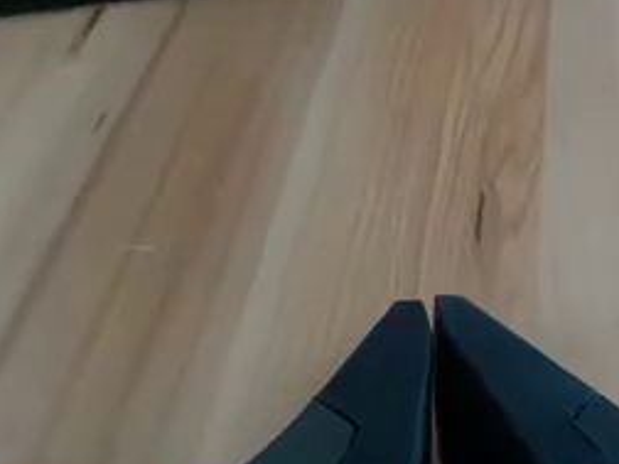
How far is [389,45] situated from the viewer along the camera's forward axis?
0.531ft

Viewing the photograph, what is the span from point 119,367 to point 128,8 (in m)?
0.086

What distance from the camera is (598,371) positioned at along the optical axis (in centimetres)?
11.5

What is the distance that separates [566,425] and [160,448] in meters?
0.060

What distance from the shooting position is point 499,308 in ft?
0.402

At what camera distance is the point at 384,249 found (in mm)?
130

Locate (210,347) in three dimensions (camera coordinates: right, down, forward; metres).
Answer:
(-0.014, 0.017, 0.119)

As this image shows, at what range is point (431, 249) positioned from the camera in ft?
0.426

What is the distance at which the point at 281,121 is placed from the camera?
0.487 feet

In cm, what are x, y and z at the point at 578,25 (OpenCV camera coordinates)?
(5.8, -4.4, 16.5)

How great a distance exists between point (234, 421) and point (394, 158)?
0.056m

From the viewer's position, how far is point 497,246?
130 millimetres

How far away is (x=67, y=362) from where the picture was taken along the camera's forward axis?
0.118 metres

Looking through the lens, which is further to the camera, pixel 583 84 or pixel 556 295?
pixel 583 84

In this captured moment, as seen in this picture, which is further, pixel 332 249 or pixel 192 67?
pixel 192 67

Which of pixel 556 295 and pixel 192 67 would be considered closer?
pixel 556 295

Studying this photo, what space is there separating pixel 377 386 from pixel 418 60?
96 mm

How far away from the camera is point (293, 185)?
139mm

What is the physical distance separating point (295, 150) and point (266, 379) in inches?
1.79

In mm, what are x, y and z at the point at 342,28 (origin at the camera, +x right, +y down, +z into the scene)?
(7, -43, 166)
